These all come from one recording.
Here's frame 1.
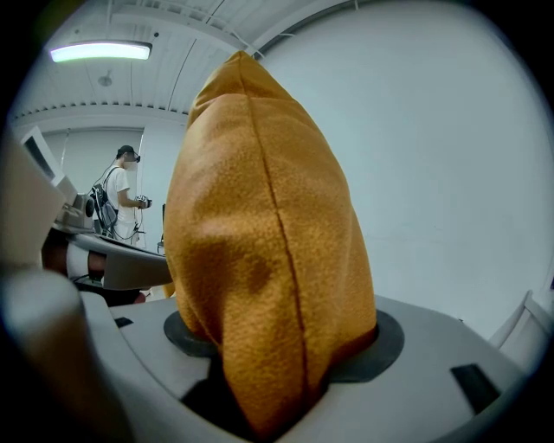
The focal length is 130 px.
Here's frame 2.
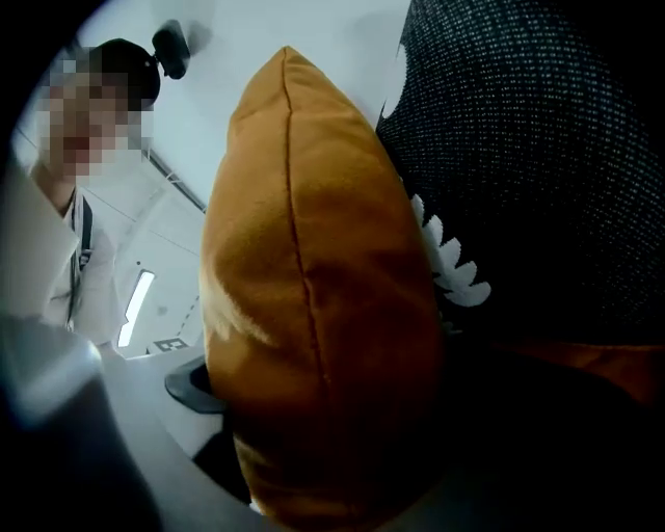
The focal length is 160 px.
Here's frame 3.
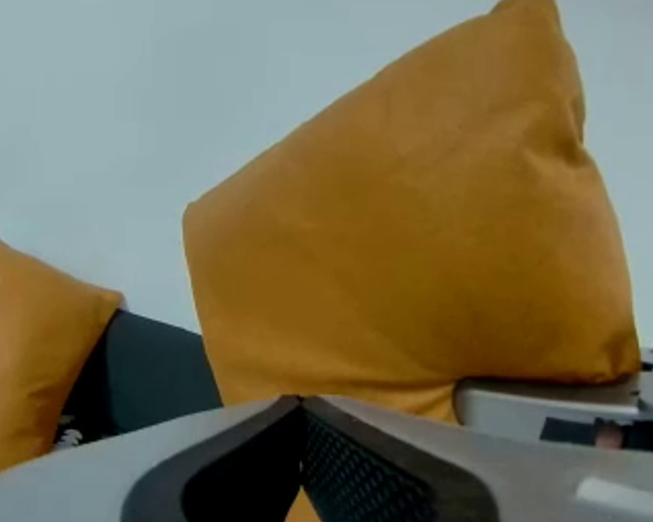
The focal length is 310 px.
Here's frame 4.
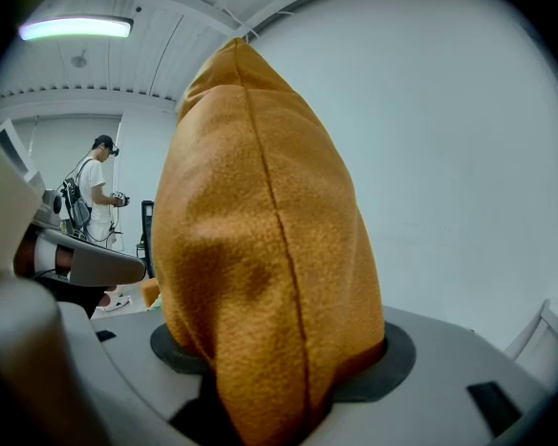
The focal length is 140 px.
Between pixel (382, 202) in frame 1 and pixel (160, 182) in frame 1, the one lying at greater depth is pixel (160, 182) in frame 1.
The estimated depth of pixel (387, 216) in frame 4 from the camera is 45.5 centimetres.
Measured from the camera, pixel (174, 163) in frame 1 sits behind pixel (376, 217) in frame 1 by 152.8 centimetres.
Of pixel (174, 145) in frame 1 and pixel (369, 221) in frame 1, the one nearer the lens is pixel (369, 221) in frame 1.
